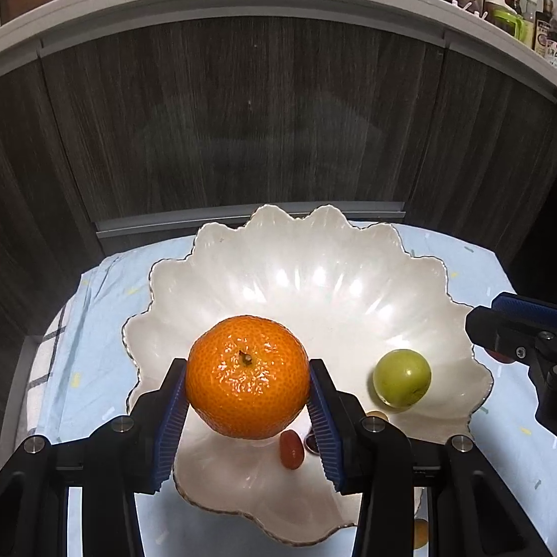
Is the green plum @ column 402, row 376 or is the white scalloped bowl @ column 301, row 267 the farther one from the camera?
white scalloped bowl

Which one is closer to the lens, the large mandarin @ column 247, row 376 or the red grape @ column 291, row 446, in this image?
large mandarin

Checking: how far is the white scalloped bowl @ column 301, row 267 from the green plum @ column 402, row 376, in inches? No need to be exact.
6

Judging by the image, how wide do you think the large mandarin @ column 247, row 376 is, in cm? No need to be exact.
4

